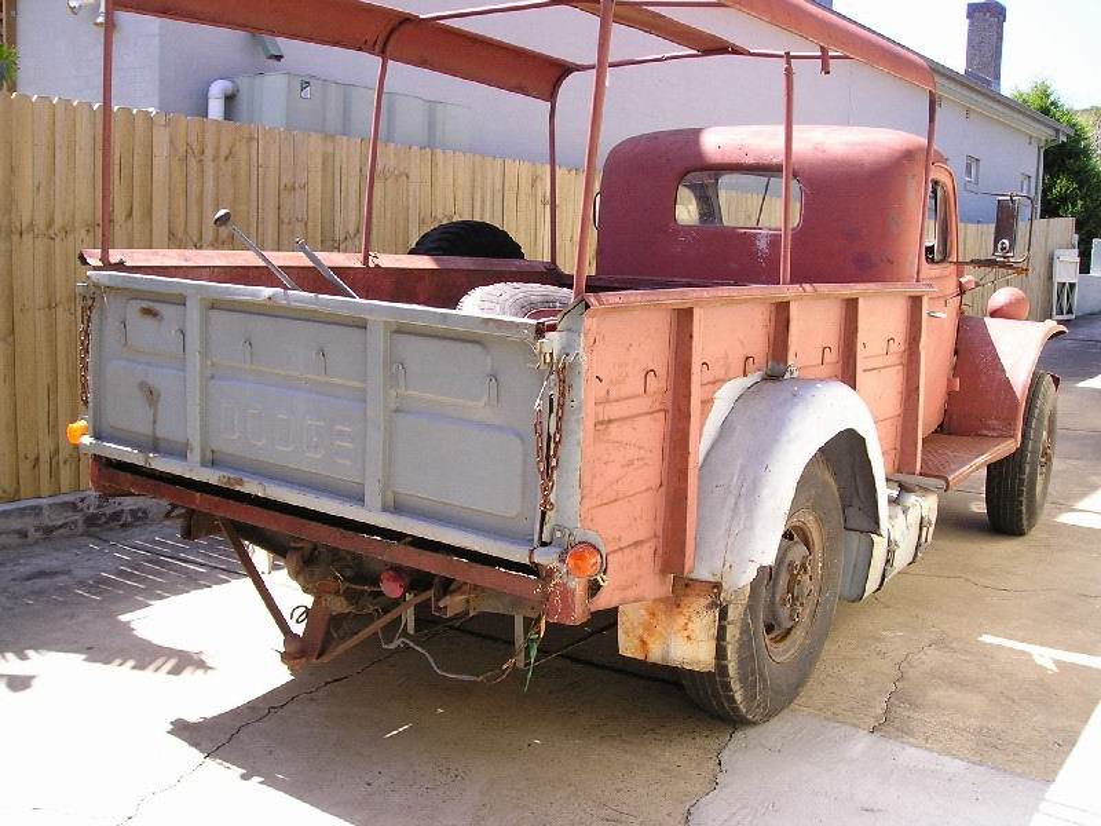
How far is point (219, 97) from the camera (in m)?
9.070
